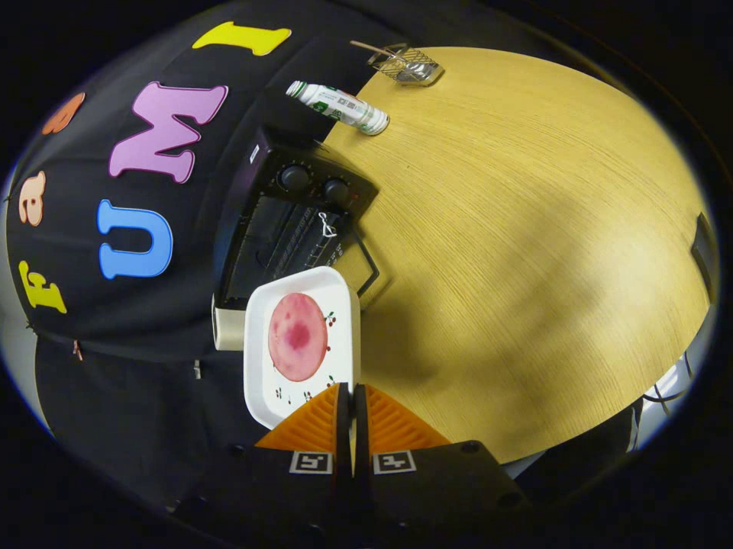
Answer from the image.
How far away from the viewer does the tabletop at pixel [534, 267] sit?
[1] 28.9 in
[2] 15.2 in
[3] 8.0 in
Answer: [3] 8.0 in
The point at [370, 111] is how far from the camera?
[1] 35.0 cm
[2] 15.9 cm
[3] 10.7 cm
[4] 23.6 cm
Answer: [1] 35.0 cm
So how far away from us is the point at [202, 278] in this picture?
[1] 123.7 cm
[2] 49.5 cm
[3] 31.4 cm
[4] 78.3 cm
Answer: [4] 78.3 cm
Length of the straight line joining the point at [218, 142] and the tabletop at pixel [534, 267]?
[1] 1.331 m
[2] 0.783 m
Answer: [2] 0.783 m
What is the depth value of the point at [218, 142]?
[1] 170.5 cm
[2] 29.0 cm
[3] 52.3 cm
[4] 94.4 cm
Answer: [3] 52.3 cm
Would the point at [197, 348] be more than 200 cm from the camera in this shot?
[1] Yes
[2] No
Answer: [2] No
